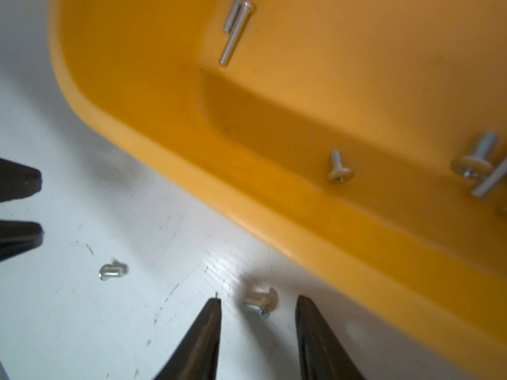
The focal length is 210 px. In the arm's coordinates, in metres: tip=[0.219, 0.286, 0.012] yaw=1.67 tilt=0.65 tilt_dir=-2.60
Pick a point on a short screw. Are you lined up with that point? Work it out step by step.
Short screw: pixel (471, 167)
Going straight down, the gripper lands at: (257, 306)
Error right in the picture: about 0.083 m
Error up in the picture: about 0.056 m
Picture right, in the arm's axes = (cos(yaw), sin(yaw)) = (cos(1.67), sin(1.67)) = (-0.099, 0.995)
Picture up, in the arm's axes = (-sin(yaw), cos(yaw)) = (-0.995, -0.099)
Move = error right * picture right + error up * picture up = 0.083 * (-0.099, 0.995) + 0.056 * (-0.995, -0.099) = (-0.064, 0.077) m
Goal = tip + move = (0.219, 0.286) + (-0.064, 0.077) = (0.155, 0.363) m
Length of the move = sqrt((-0.064)^2 + 0.077^2) = 0.100 m
Lined up (within 0.02 m)? 0.100 >= 0.02, so no
